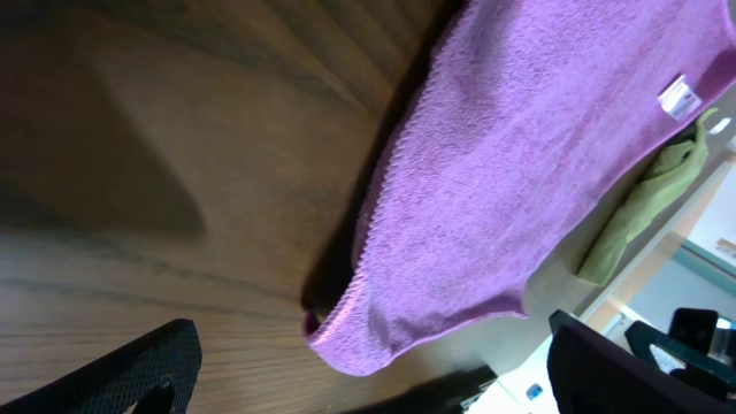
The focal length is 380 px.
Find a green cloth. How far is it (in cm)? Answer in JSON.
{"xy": [673, 171], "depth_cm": 42.2}
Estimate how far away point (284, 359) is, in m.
0.191
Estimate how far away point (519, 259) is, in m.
0.304
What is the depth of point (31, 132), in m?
0.073
